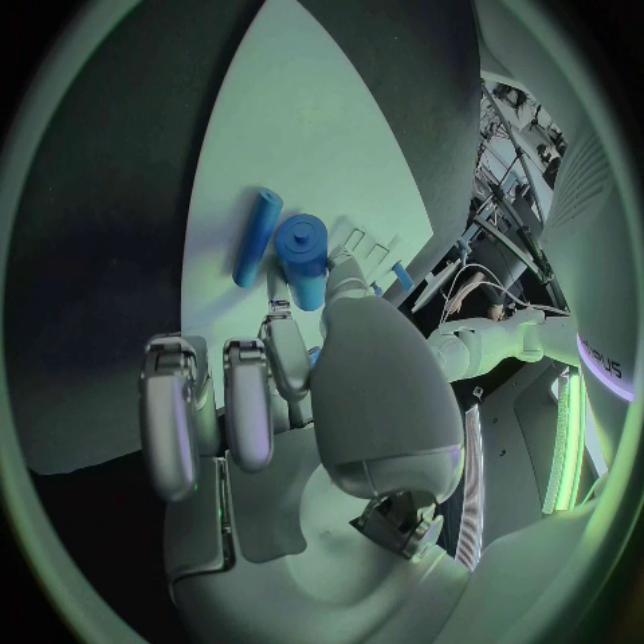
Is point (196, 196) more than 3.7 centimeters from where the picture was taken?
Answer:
yes
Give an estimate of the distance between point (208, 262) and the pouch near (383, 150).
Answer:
The camera can't see the pouch from here.
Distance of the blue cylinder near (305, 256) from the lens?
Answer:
about 10.7 centimeters
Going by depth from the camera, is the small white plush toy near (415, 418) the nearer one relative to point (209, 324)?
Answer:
I can't see the small white plush toy here.
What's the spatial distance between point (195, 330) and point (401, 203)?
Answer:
about 22.8 centimeters
